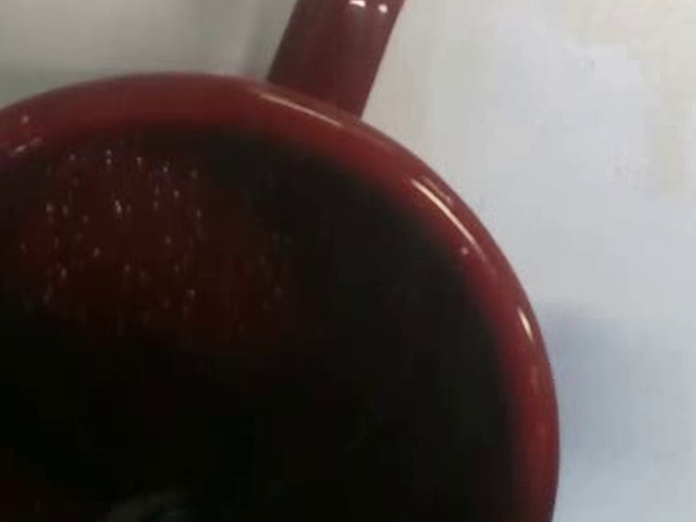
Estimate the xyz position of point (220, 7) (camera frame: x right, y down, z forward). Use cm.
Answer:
(-2.4, -4.9, 23.1)

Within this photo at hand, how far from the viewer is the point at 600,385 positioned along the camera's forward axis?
253 mm

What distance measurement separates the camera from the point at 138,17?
230mm

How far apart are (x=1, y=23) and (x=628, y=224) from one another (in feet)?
0.422

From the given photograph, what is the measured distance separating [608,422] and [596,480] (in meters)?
0.013

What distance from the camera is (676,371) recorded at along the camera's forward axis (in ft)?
0.832

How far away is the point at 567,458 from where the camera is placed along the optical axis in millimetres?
256

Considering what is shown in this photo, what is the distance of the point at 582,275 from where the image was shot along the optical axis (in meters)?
0.248

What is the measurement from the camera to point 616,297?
0.249m

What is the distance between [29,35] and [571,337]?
12.3 centimetres

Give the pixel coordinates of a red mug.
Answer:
(172, 363)

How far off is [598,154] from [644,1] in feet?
0.100

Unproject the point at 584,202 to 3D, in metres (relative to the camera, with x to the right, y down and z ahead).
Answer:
(0.046, -0.012, 0.244)

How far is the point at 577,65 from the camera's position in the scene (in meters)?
0.238

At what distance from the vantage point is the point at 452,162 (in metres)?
0.241
